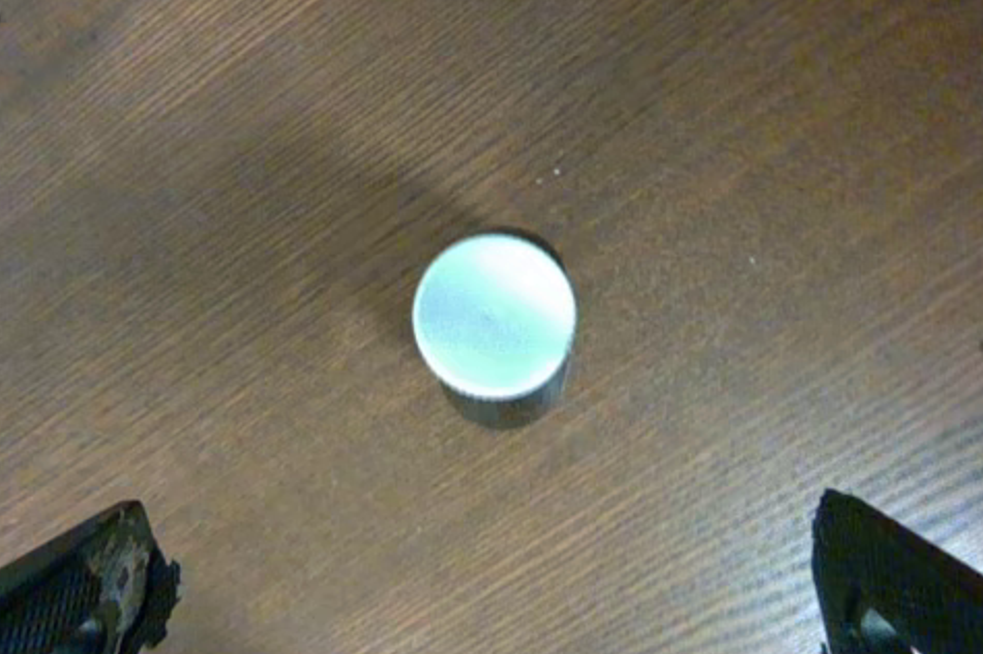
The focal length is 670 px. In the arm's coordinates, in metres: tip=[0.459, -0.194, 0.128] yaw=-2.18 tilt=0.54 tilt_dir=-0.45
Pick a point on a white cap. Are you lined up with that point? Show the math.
White cap: pixel (493, 303)
Where the gripper would land: (496, 440)
Error right in the picture ≈ 0.004 m
Error up in the picture ≈ 0.036 m
Picture right, in the arm's axes = (cos(yaw), sin(yaw)) = (cos(-2.18), sin(-2.18)) = (-0.572, -0.820)
Picture up, in the arm's axes = (-sin(yaw), cos(yaw)) = (0.820, -0.572)
Move = error right · picture right + error up · picture up = 0.004 · (-0.572, -0.820) + 0.036 · (0.820, -0.572) = (0.027, -0.024) m
Goal = tip + move = (0.459, -0.194) + (0.027, -0.024) = (0.486, -0.218) m
Distance to move = √(0.027² + (-0.024)²) = 0.036 m
Lined up (within 0.02 m)? 0.036 ≥ 0.02, so no
